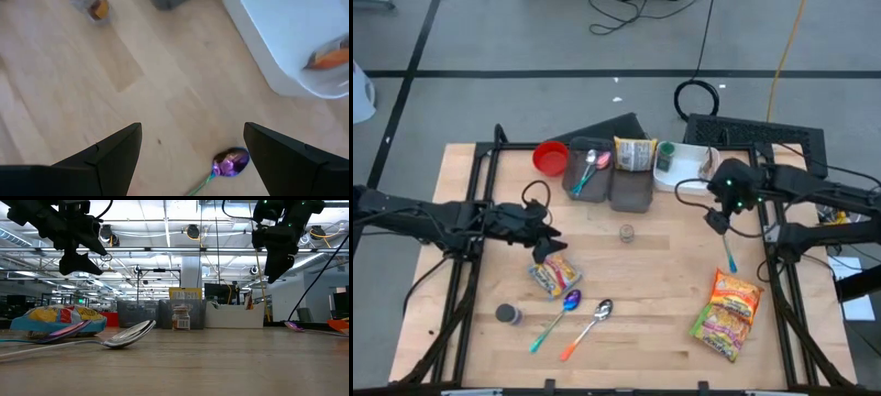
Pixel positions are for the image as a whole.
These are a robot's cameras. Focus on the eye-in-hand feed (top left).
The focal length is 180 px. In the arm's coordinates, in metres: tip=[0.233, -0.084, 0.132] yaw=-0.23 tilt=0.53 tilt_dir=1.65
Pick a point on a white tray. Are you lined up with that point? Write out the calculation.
White tray: at (289, 43)
Going straight down, the gripper lands at: (200, 126)
Error right in the picture ≈ 0.118 m
Error up in the picture ≈ 0.109 m
Picture right, in the arm's axes = (cos(yaw), sin(yaw)) = (cos(-0.23), sin(-0.23)) = (0.974, -0.228)
Picture up, in the arm's axes = (-sin(yaw), cos(yaw)) = (0.228, 0.974)
Move = error right * picture right + error up * picture up = 0.118 * (0.974, -0.228) + 0.109 * (0.228, 0.974) = (0.140, 0.079) m
New position = tip + move = (0.233, -0.084) + (0.140, 0.079) = (0.373, -0.005) m
Length of the move = sqrt(0.140^2 + 0.079^2) = 0.161 m
Lined up (within 0.02 m)? 0.161 >= 0.02, so no
